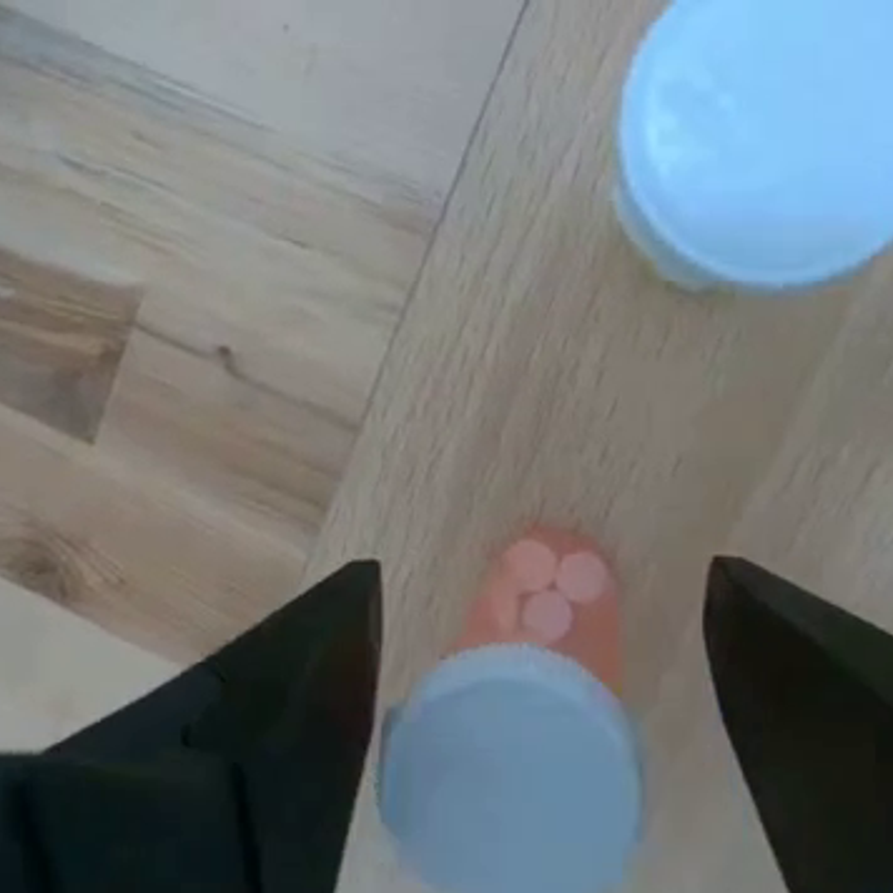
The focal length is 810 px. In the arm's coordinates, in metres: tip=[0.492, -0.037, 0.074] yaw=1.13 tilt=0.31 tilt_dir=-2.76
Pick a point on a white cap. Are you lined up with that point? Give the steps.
White cap: at (507, 773)
Spot straight below the gripper: (547, 595)
Gap right in the image: about 0.000 m
Gap up in the image: about -0.008 m
Image right, in the arm's axes = (cos(yaw), sin(yaw)) = (cos(1.13), sin(1.13)) = (0.427, 0.904)
Image up, in the arm's axes = (-sin(yaw), cos(yaw)) = (-0.904, 0.427)
Move = gap right * image right + gap up * image up = 0.000 * (0.427, 0.904) + (-0.008) * (-0.904, 0.427) = (0.007, -0.003) m
Target = tip + move = (0.492, -0.037) + (0.007, -0.003) = (0.499, -0.040) m
Length of the move = sqrt(0.007^2 + (-0.003)^2) = 0.008 m
Lined up (within 0.02 m)? 0.008 < 0.02, so yes
